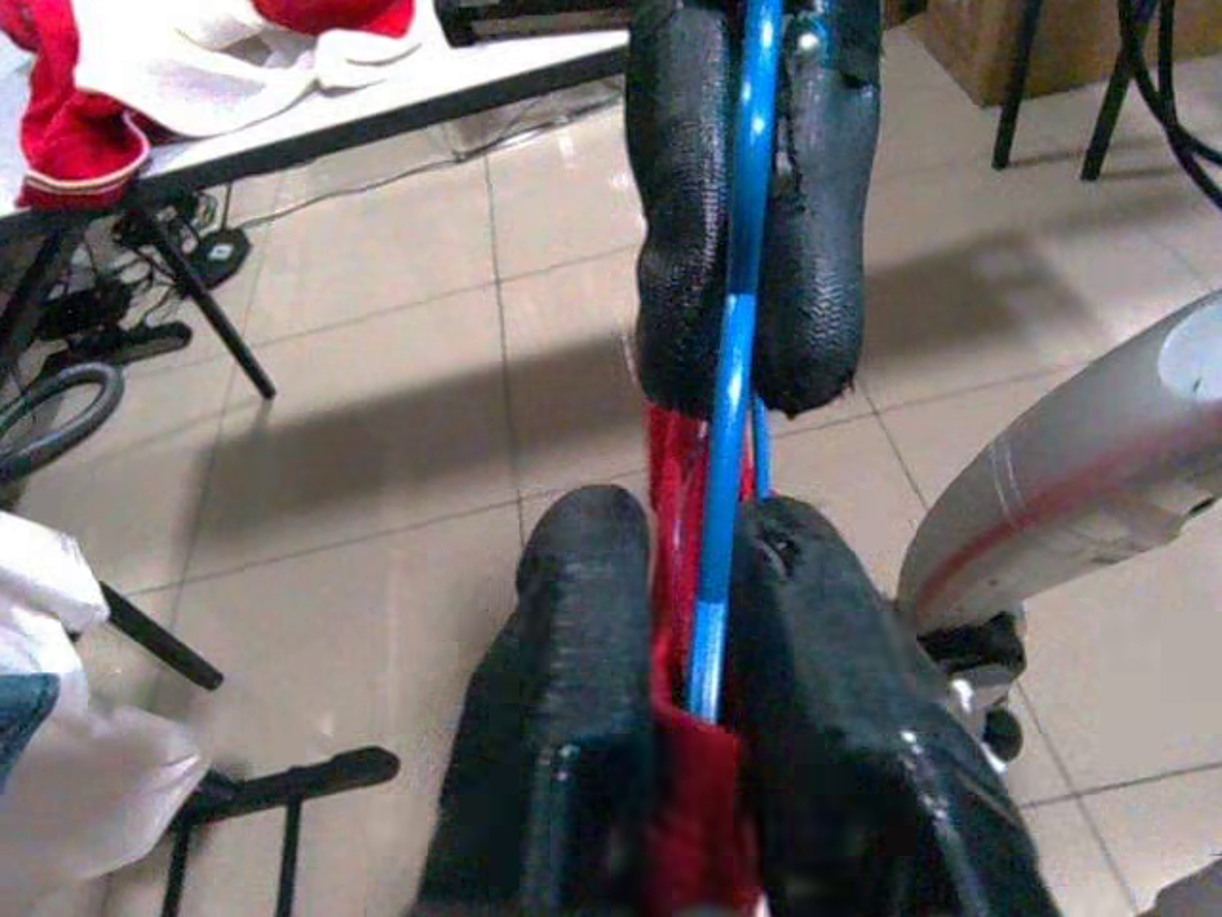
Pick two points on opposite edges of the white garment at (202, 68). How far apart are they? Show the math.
Actual span ≈ 19.1 cm
Endpoints: (75, 68), (401, 68)
Apparent span = 401 - 75 = 326 px
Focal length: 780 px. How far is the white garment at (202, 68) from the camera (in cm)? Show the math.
Depth = focal length × actual span / apparent span = 780 × 19.1 / 326 = 45.7 cm
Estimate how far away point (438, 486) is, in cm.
110.4
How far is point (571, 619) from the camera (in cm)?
6.8
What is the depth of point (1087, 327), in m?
1.082
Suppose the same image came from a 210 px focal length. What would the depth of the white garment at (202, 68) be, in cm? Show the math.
Depth = focal length × actual span / apparent span = 210 × 19.1 / 326 = 12.3 cm
